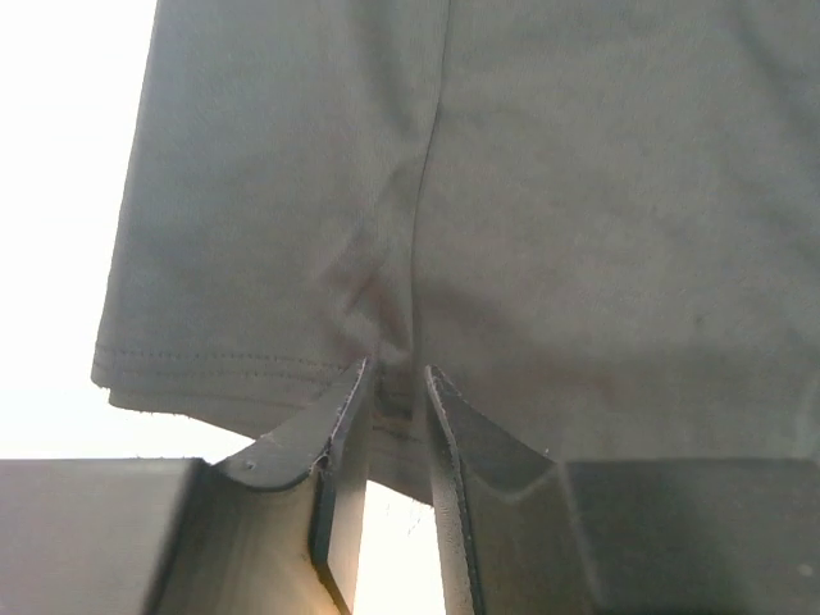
- Identify whether the large black cloth t-shirt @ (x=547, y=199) is left or right of the gripper in the image.
= right
- What's the remaining forward stroke to the large black cloth t-shirt? In cm, please. Digits only.
= 4.9
